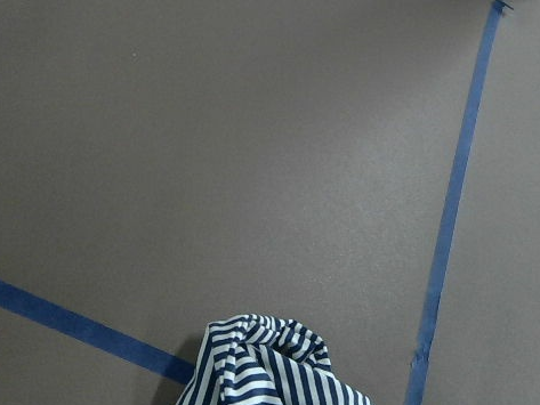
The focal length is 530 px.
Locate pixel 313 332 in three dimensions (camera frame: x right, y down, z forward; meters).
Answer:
(0.021, 0.063, 0.256)

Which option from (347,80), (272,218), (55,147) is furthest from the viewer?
(347,80)

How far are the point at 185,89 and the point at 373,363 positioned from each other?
179 millimetres

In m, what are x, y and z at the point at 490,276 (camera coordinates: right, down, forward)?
(0.133, 0.045, 0.318)

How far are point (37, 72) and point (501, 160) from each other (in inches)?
11.40

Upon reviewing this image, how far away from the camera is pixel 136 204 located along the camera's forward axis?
0.26 m

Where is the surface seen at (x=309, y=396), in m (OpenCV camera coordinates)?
(0.018, 0.087, 0.236)

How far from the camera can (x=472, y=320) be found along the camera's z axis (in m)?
0.30

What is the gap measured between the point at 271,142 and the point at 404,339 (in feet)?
0.43

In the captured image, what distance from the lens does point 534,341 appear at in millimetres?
312

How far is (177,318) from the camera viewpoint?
0.820 feet

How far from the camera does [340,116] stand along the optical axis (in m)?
0.32

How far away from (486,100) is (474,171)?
0.06 m

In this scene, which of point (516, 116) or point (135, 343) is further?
point (516, 116)

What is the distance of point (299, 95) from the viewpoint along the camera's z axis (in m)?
0.32

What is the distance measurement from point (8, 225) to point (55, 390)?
76 mm

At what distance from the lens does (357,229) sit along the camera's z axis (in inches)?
11.71

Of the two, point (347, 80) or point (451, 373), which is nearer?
point (451, 373)

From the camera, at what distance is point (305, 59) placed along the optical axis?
331mm

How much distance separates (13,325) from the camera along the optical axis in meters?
0.23

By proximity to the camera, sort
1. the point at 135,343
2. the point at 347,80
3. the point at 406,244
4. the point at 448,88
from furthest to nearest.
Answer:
the point at 448,88 > the point at 347,80 > the point at 406,244 > the point at 135,343

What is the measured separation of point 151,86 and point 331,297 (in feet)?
0.49
